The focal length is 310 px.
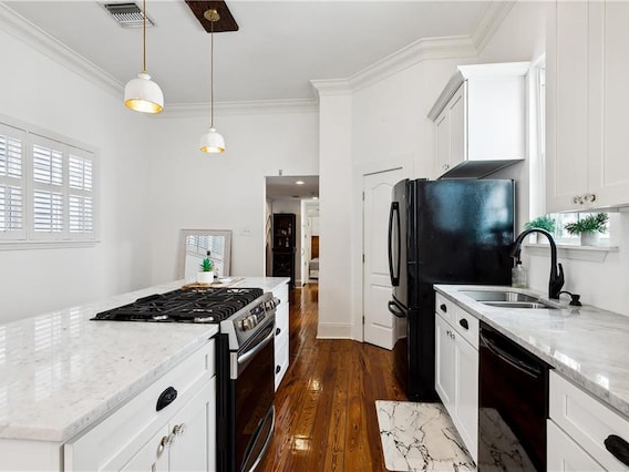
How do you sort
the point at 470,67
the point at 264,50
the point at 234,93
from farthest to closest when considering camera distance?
the point at 234,93 > the point at 264,50 > the point at 470,67

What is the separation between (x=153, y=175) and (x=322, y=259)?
9.83 ft

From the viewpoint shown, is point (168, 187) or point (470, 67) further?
point (168, 187)

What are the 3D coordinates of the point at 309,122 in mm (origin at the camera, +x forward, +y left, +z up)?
(4469, 73, 1658)

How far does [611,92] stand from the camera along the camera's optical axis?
110 centimetres

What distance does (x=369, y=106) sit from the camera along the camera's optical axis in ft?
12.2

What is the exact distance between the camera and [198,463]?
3.90 feet

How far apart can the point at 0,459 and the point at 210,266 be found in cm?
183

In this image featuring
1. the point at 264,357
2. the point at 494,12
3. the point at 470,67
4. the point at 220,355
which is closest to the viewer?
the point at 220,355

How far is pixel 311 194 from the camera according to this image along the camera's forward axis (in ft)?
24.8

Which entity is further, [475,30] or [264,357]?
[475,30]

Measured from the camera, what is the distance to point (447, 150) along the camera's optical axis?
264cm

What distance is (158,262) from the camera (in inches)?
188

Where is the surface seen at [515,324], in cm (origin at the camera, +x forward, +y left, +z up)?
(126, -83, -37)

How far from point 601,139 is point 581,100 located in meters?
0.22

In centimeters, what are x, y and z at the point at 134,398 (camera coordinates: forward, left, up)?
(84, 49, -44)

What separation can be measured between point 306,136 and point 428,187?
2.66m

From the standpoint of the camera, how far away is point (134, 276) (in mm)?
4393

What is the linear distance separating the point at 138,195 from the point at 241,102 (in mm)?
2036

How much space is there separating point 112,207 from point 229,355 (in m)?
3.56

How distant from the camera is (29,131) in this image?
2890 millimetres

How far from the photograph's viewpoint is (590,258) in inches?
62.2

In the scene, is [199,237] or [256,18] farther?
[199,237]
